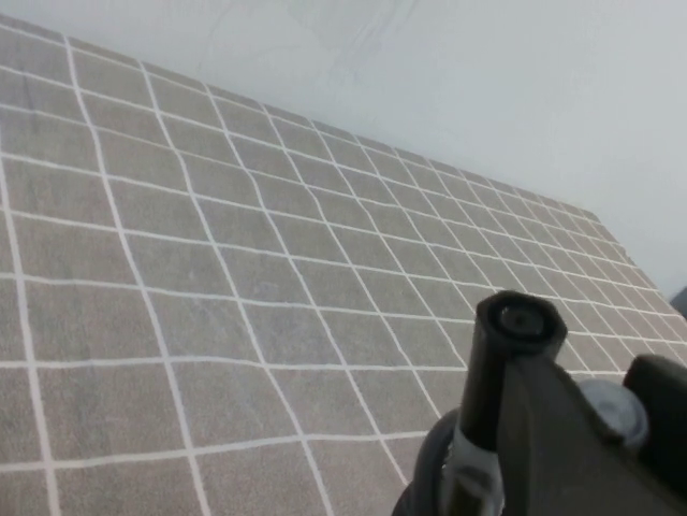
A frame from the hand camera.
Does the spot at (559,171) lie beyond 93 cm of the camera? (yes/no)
No
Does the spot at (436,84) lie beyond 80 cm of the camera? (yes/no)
No
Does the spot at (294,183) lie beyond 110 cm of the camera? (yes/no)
No
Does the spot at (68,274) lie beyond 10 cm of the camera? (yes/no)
Yes
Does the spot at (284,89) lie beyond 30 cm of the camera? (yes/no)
Yes
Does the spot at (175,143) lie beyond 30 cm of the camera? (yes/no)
Yes
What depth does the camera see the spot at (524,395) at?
9.9 cm from the camera.
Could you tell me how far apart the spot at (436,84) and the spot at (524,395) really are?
Close to 51.2 cm.
